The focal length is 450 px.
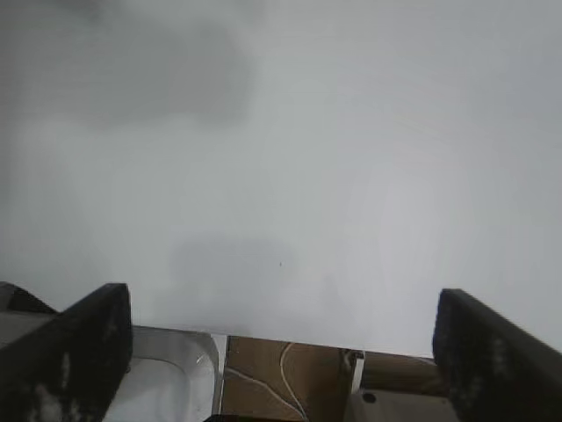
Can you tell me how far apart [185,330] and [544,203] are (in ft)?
0.85

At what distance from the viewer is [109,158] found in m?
0.29

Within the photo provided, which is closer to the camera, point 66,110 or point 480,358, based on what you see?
point 480,358

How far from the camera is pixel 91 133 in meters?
0.29

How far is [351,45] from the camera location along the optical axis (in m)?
0.28

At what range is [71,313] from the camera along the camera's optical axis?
99 millimetres

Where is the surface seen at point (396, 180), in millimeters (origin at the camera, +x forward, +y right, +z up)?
(300, 75, 14)

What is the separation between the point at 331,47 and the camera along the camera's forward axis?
11.09 inches

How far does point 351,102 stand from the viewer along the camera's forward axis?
11.37 inches

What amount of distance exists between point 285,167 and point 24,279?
19.1 cm

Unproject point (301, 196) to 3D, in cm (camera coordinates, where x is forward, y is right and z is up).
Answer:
(30.0, 1.2, 0.3)

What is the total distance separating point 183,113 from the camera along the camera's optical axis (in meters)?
0.29

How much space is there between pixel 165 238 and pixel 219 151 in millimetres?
70

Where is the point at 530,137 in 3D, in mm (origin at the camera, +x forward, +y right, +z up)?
(296, 161, 41)

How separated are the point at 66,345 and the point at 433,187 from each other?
25.9 cm

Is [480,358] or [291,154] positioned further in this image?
[291,154]

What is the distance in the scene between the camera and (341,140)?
0.29m

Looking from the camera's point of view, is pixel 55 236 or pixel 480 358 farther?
pixel 55 236

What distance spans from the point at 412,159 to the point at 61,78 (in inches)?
8.95

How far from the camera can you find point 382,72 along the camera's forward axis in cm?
28.6

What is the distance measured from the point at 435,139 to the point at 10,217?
0.927 ft
